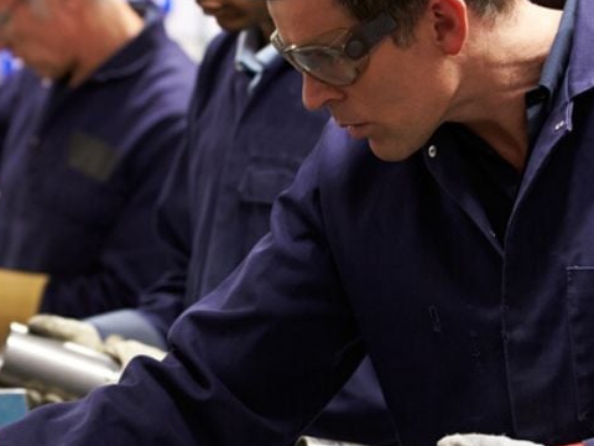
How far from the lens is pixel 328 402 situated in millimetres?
2043

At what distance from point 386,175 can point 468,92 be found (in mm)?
159

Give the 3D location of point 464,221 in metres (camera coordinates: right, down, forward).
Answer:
(0.16, 0.00, 1.80)

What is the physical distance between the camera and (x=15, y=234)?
128 inches

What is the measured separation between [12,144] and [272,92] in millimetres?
1201

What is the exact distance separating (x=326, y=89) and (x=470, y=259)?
21 cm

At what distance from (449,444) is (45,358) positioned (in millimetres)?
838

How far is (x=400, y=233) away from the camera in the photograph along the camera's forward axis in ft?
6.01

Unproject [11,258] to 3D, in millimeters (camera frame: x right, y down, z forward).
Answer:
(-490, 61, 3270)

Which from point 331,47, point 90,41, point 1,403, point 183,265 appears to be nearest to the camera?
point 331,47

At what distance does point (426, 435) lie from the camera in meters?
1.87

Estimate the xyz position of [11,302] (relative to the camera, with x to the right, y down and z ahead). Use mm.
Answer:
(-462, 130, 3085)

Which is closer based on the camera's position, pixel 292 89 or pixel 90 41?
pixel 292 89

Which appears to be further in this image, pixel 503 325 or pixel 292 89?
pixel 292 89

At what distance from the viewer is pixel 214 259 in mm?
2389

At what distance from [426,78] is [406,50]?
0.03 m

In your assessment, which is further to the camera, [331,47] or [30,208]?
[30,208]

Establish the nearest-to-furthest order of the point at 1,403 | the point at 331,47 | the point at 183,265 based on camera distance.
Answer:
1. the point at 331,47
2. the point at 1,403
3. the point at 183,265

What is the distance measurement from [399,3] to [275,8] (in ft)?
0.40

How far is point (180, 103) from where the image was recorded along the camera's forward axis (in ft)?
10.2

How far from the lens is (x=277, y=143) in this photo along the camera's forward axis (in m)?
2.34

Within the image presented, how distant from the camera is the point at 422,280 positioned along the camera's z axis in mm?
1823

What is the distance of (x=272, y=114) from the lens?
2.36m
